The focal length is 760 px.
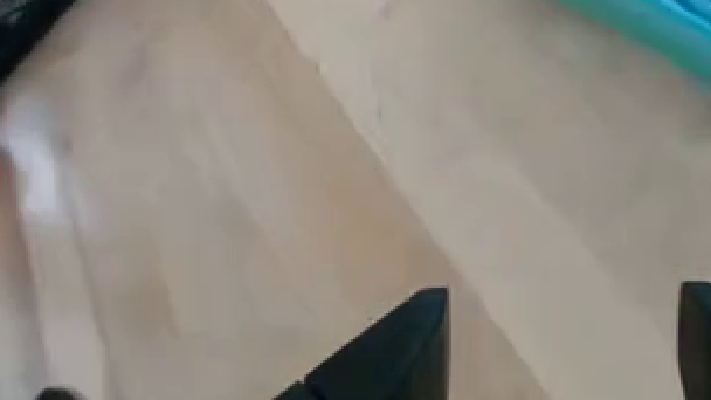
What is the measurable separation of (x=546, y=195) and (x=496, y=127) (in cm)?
4.6

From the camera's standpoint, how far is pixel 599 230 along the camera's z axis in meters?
0.276

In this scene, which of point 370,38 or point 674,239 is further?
point 370,38

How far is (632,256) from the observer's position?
0.263 metres

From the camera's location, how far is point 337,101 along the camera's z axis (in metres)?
0.407

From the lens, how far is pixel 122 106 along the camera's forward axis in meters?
0.554

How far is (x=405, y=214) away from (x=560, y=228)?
0.262ft

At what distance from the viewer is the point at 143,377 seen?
1.376 feet

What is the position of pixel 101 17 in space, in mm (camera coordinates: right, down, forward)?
(-196, -144, 633)

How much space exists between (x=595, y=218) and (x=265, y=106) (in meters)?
0.228

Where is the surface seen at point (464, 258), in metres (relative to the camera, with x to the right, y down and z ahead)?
(0.046, 0.024, 0.313)

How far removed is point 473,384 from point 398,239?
0.262ft

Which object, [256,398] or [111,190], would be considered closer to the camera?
[256,398]

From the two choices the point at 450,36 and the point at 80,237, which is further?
the point at 80,237

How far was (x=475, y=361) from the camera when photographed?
291mm

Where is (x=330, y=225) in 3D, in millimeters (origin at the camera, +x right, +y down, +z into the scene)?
(-10, 12, 373)

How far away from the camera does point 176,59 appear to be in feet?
1.749

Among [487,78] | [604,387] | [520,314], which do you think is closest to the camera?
[604,387]

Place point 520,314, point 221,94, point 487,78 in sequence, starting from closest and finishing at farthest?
point 520,314
point 487,78
point 221,94

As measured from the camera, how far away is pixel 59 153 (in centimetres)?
58.4

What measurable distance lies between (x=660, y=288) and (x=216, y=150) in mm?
286

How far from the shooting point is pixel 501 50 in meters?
0.345

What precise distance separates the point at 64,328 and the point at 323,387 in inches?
17.67
